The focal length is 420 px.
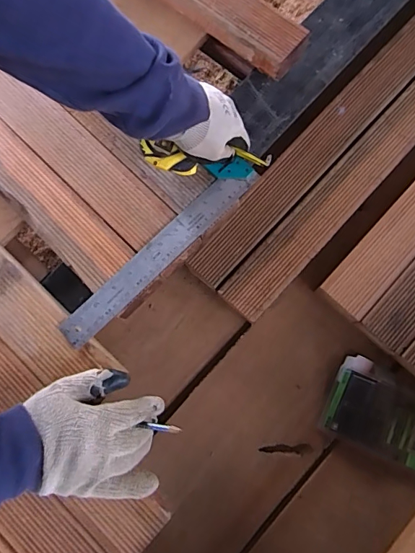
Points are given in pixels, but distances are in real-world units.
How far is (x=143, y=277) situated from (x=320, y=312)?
0.286 meters

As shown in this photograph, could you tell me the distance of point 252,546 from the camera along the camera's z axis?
0.588 metres

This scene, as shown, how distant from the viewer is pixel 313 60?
618 mm

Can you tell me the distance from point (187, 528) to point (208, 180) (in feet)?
1.509

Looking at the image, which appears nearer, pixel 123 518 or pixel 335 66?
pixel 123 518

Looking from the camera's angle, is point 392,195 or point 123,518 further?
point 392,195

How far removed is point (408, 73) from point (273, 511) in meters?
0.706

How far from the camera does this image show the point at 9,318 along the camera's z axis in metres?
0.505

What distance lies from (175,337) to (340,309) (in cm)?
25.4

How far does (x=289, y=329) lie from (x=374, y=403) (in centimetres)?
15.5

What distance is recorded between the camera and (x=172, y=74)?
36.9 centimetres

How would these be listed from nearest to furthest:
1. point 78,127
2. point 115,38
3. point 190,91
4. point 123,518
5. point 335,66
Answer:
1. point 115,38
2. point 190,91
3. point 123,518
4. point 78,127
5. point 335,66

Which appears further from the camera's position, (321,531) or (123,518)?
(321,531)

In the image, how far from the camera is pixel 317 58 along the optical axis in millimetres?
619

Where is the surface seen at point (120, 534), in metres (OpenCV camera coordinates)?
(-0.092, 0.276, 0.464)

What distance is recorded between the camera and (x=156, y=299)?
66.3 cm

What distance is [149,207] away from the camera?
0.528 m

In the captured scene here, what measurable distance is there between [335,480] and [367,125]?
53.4 cm

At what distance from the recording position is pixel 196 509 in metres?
0.587

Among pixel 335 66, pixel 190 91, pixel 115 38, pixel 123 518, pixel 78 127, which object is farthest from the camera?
pixel 335 66

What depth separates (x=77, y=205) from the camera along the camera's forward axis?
0.531 metres

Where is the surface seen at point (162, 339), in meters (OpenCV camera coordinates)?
(-0.068, 0.096, 0.651)

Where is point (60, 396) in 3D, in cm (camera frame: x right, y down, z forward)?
(-15.3, 12.4, 44.5)
